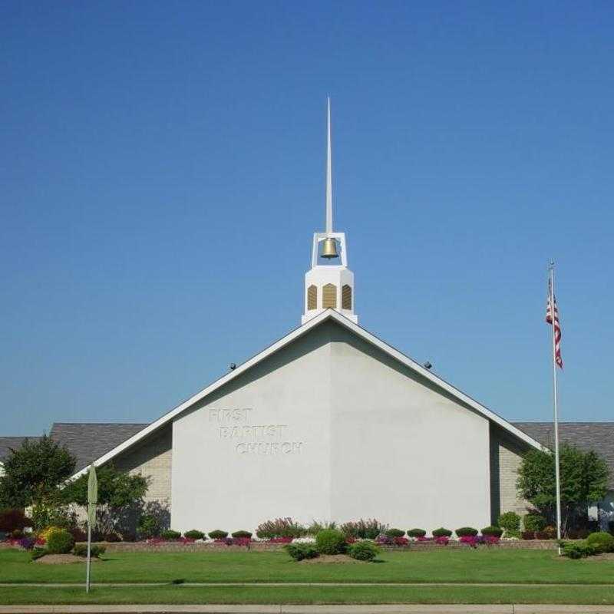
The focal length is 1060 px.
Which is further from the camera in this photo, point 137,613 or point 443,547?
point 443,547

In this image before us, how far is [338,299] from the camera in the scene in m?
45.9

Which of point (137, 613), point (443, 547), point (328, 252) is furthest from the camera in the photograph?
point (328, 252)

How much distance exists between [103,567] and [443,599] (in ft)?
39.6

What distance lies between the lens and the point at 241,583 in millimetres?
25438

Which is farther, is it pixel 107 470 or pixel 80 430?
pixel 80 430

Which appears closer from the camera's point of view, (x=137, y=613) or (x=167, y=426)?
(x=137, y=613)

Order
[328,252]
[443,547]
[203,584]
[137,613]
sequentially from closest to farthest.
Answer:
[137,613] → [203,584] → [443,547] → [328,252]

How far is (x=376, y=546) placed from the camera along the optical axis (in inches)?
1352

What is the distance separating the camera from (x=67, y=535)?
32.6m

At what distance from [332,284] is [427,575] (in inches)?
791

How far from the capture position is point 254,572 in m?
28.2

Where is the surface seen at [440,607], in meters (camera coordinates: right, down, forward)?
(2.68, 6.01, 21.11)

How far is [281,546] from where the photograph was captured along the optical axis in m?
37.8

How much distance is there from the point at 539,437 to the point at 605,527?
5641mm

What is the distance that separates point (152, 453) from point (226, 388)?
4489mm

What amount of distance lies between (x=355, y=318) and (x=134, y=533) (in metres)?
13.0

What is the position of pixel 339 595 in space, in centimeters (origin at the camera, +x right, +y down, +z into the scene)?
(70, 616, 2256)

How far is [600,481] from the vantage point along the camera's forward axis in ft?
137

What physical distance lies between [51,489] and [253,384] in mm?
9514

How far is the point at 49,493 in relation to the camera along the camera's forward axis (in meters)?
43.4

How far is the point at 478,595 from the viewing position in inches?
882

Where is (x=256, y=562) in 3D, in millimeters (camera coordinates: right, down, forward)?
(-1546, 7846, 32469)
